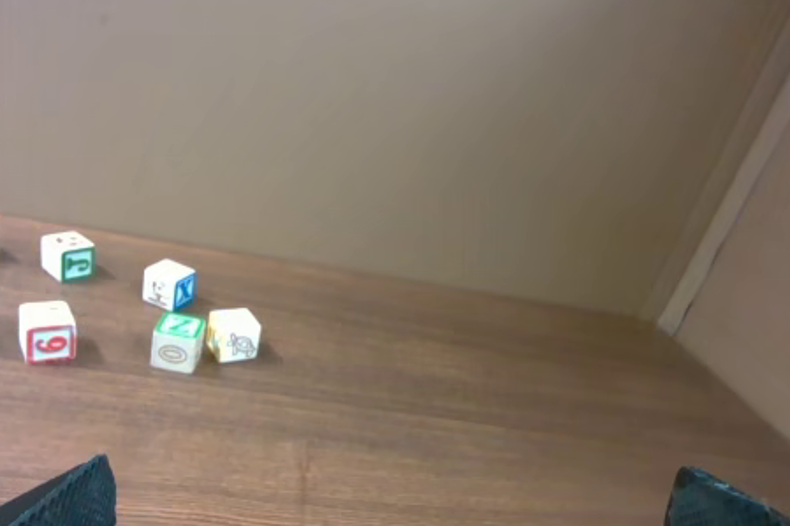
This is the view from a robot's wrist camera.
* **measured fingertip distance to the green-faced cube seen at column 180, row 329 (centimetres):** 34
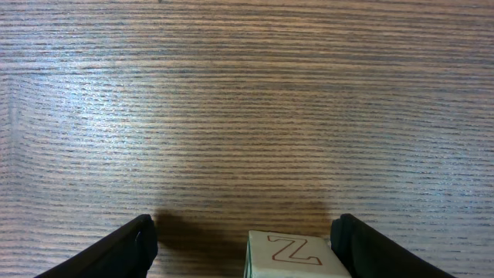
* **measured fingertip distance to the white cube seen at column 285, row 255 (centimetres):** 2
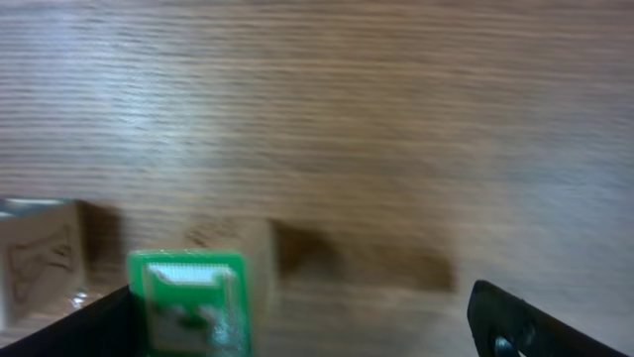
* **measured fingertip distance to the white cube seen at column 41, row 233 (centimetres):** 8
